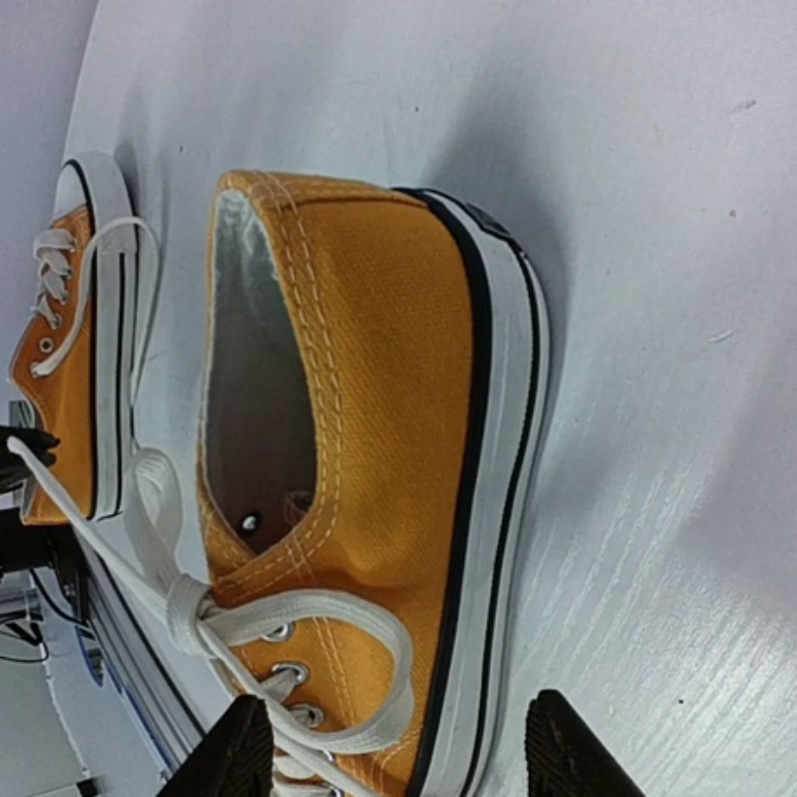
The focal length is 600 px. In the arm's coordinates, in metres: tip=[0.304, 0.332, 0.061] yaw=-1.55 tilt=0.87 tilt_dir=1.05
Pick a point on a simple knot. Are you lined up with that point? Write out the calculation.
Simple knot: at (187, 598)
Where the gripper would land if it went straight down: (590, 612)
Offset right in the picture ~ -0.067 m
Offset up in the picture ~ 0.005 m
Picture right, in the arm's axes = (cos(yaw), sin(yaw)) = (cos(-1.55), sin(-1.55)) = (0.021, -1.000)
Picture up, in the arm's axes = (-sin(yaw), cos(yaw)) = (1.000, 0.021)
Move = offset right * picture right + offset up * picture up = -0.067 * (0.021, -1.000) + 0.005 * (1.000, 0.021) = (0.004, 0.067) m
New position = tip + move = (0.304, 0.332) + (0.004, 0.067) = (0.308, 0.399) m
Length of the move = sqrt(0.004**2 + 0.067**2) = 0.067 m
Lined up (within 0.02 m)? 0.067 >= 0.02, so no
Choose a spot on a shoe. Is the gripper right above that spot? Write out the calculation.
Shoe: at (75, 354)
Where the gripper would land if it went straight down: (590, 612)
Offset right in the picture ~ -0.312 m
Offset up in the picture ~ 0.079 m
Picture right, in the arm's axes = (cos(yaw), sin(yaw)) = (cos(-1.55), sin(-1.55)) = (0.021, -1.000)
Picture up, in the arm's axes = (-sin(yaw), cos(yaw)) = (1.000, 0.021)
Move = offset right * picture right + offset up * picture up = -0.312 * (0.021, -1.000) + 0.079 * (1.000, 0.021) = (0.072, 0.314) m
New position = tip + move = (0.304, 0.332) + (0.072, 0.314) = (0.376, 0.646) m
Length of the move = sqrt(0.072**2 + 0.314**2) = 0.322 m
Lined up (within 0.02 m)? 0.322 >= 0.02, so no
